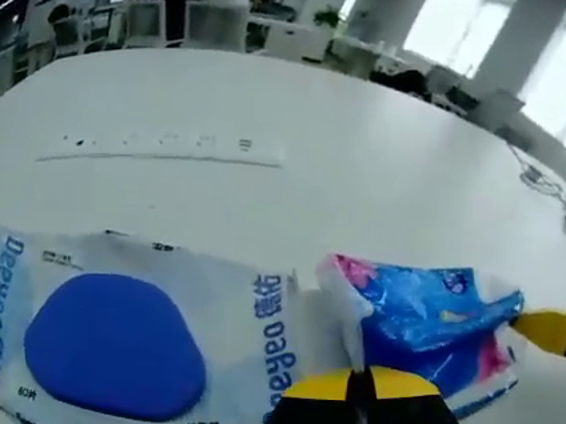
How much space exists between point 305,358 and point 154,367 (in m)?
0.07

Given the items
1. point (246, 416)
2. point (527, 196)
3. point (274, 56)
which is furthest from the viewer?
point (274, 56)

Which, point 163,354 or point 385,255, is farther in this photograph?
point 385,255

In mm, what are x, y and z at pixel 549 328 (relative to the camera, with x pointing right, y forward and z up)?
(169, 110, -73)

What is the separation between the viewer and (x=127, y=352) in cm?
11.1

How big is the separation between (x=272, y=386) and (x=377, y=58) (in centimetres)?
305.9

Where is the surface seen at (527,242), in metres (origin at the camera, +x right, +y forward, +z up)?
(0.357, 0.301, -0.034)

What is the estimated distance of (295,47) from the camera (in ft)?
8.27

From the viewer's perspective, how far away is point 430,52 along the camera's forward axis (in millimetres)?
2855

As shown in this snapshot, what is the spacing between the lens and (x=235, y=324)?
0.14 metres

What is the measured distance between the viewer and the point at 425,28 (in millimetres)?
2959

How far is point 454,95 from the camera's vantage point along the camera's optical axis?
6.276 feet

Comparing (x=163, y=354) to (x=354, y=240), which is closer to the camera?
(x=163, y=354)

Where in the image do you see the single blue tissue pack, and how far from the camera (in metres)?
[431, 320], 0.123 metres

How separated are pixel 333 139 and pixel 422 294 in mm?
269

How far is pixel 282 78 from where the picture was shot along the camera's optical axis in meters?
0.56

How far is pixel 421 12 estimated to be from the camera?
3016 mm

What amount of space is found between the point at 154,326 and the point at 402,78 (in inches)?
95.35

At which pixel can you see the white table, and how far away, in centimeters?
[338, 174], 29.8 centimeters
